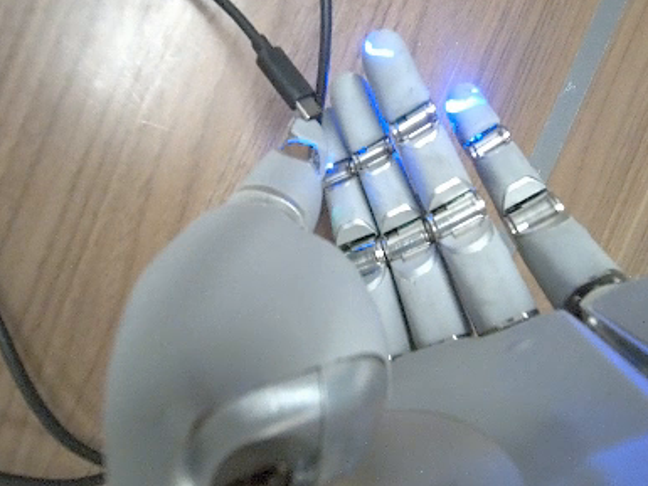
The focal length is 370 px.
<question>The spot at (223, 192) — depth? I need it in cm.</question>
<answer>approximately 16.6 centimeters</answer>
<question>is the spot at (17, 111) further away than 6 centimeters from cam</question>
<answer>yes</answer>
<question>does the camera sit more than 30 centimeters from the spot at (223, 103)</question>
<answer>no</answer>
